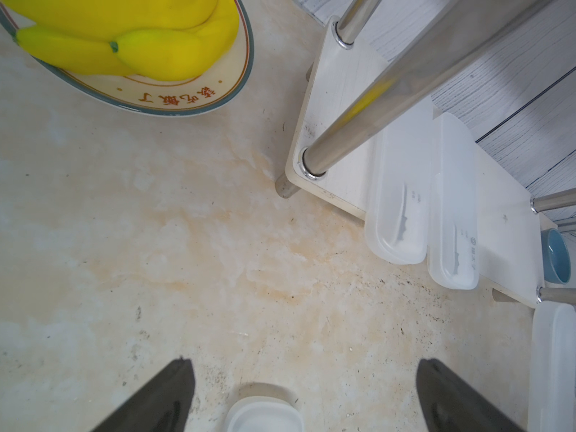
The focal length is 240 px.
The three-part move needed to put the fingertips on the banana @ (166,54) is 0.099 m to the left, 0.115 m up and 0.154 m forward.
The distance from the fingertips to the plate @ (137,93) is 0.236 m.
